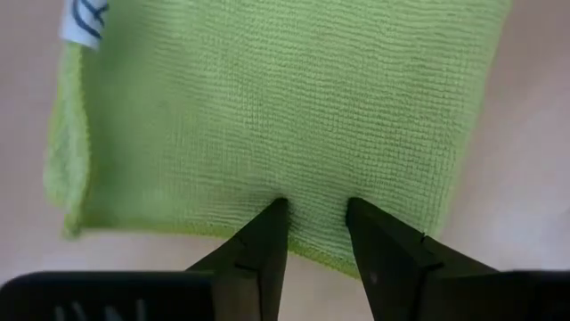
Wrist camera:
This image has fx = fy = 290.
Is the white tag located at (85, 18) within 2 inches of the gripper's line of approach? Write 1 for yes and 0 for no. 0
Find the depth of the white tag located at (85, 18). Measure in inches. 3.7 inches
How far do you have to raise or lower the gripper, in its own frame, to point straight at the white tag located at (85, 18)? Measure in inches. 2.7 inches up
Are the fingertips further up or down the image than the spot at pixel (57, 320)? up
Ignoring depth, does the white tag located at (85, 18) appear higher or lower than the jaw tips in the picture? higher
